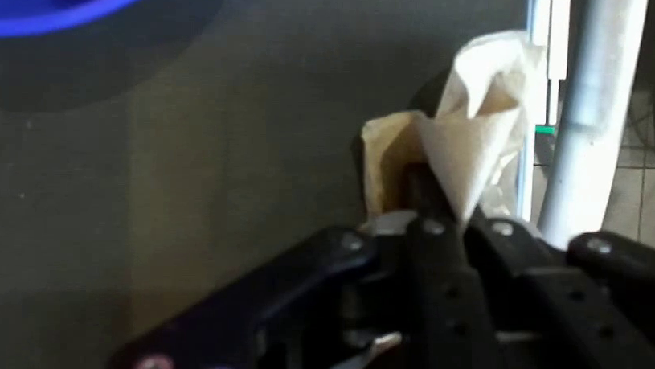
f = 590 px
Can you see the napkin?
yes
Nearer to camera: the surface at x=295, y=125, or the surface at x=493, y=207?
the surface at x=493, y=207
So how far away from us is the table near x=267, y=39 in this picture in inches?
roughly 6.7 in
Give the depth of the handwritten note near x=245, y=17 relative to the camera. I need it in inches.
no handwritten note visible
